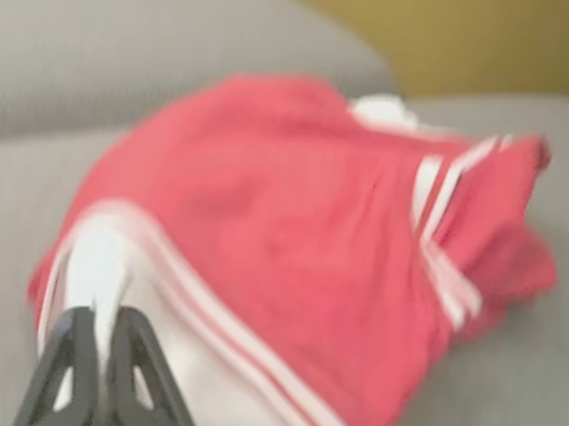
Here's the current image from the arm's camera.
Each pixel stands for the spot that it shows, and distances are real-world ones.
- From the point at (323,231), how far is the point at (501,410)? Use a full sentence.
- Going straight from the point at (323,231) to the point at (501,410) covers 3.3 in.
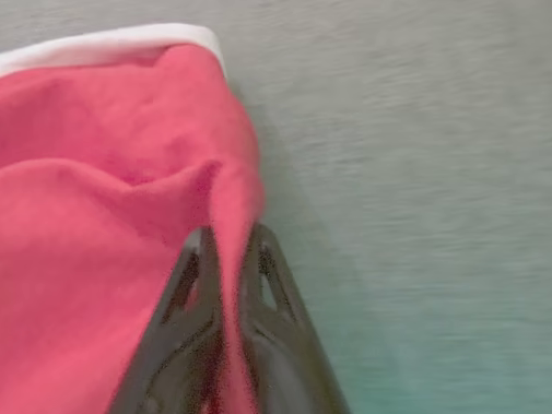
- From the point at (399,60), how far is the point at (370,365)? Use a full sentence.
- Going straight from the point at (399,60) to the point at (370,365) covers 3.9 in.
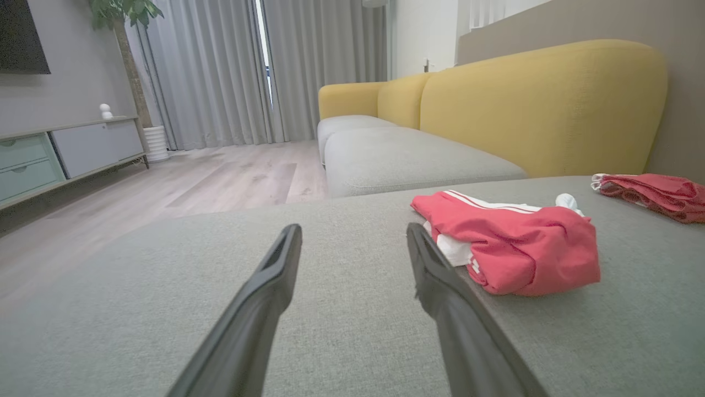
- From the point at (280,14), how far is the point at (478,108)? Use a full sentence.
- Going straight from the point at (280,14) to the point at (478,108) covers 126.4 in.
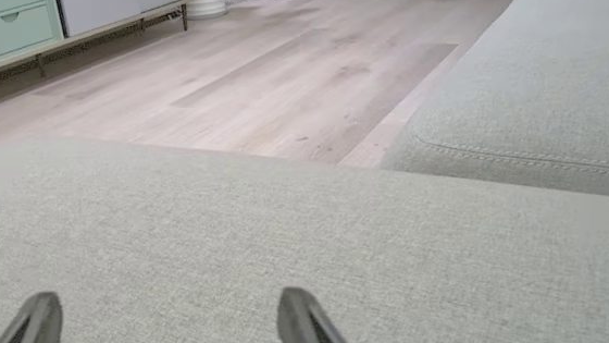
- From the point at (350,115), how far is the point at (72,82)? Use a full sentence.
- Going straight from the point at (350,115) to the point at (72,82) covers 51.5 in.
